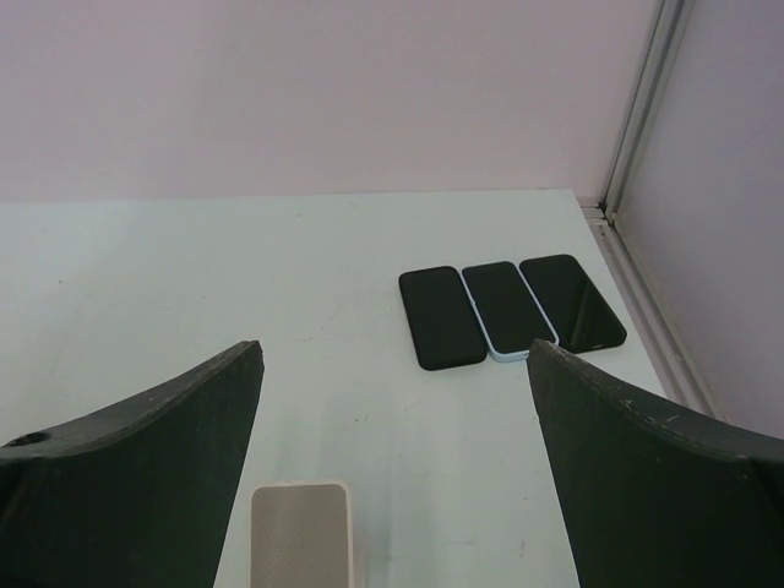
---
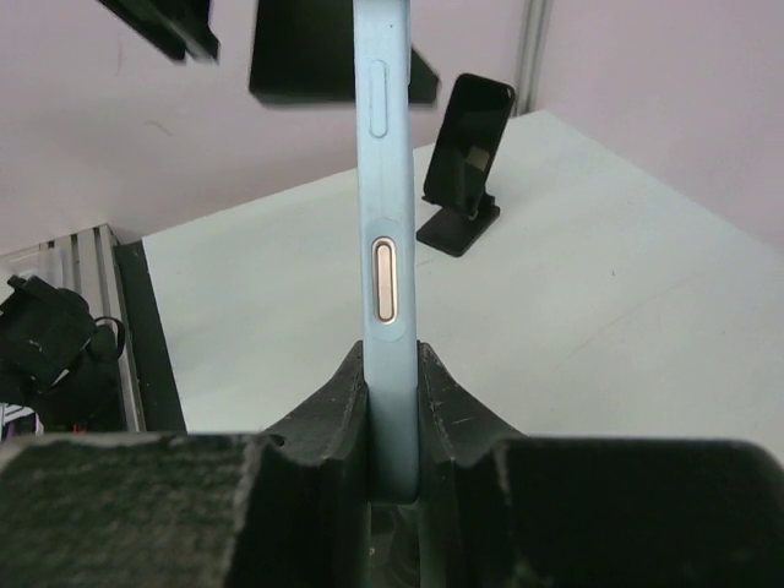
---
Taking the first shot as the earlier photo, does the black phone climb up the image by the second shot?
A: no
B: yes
B
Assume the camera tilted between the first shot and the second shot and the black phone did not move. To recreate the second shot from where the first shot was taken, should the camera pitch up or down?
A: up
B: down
B
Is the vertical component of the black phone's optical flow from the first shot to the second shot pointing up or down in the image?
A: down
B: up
B
